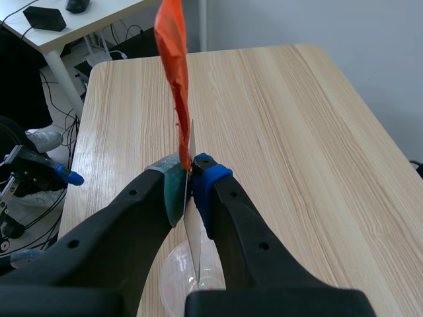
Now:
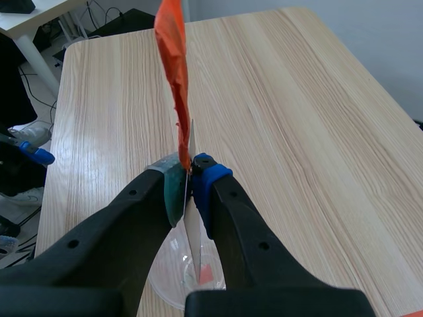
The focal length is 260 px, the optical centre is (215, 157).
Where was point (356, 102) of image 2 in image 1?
[359, 141]
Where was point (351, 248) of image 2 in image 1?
[345, 283]
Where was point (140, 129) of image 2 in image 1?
[156, 151]
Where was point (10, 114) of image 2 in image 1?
[28, 118]
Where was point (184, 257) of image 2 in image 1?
[190, 278]
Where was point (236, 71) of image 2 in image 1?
[249, 103]
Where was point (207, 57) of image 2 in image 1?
[222, 87]
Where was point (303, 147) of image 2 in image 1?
[306, 182]
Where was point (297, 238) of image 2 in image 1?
hidden
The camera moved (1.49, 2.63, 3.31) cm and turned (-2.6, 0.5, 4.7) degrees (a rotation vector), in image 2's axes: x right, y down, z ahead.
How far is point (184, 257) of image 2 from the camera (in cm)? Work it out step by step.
Same point in image 1: (190, 278)
Lens distortion: small
With the camera's turn undone = (190, 278) rotated by (2.6, -0.5, -4.7) degrees = (198, 266)
Shift in x = 198 - 184 = 14 px
Pixels from centre = 198 - 215 = -17 px
Depth = (focal length * move right - pixels from centre * move ahead) / shift = (260 * 1.49 - (-17) * 3.31) / 14 = (387.4 - (-56.27)) / 14 = 443.67 / 14 = 31.7 cm
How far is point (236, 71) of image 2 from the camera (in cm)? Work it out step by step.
Same point in image 1: (249, 103)
Lens distortion: small
With the camera's turn undone = (249, 103) rotated by (2.6, -0.5, -4.7) degrees = (242, 88)
Shift in y = 88 - 71 = 17 px
Pixels from centre = 88 - 157 = -69 px
Depth = (focal length * move down - pixels from centre * move ahead) / shift = (260 * 2.63 - (-69) * 3.31) / 17 = (683.8 - (-228.39)) / 17 = 912.19 / 17 = 53.7 cm
